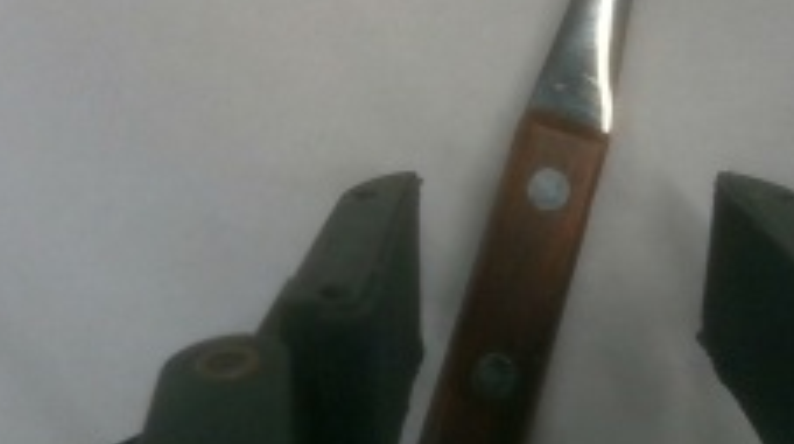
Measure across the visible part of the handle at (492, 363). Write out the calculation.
True size ~ 1.4 cm
Opposite edges: (449, 351), (540, 378)
Apparent size = sqrt((540 - 449)**2 + (378 - 351)**2) = 95 px
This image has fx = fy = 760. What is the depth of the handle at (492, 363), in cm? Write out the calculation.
Distance = focal length * true size / apparent size = 760 * 1.4 / 95 = 11.2 cm
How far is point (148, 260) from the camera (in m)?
0.12
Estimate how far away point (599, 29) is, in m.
0.12
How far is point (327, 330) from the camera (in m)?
0.07
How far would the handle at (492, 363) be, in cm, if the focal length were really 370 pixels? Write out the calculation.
Distance = focal length * true size / apparent size = 370 * 1.4 / 95 = 5.5 cm
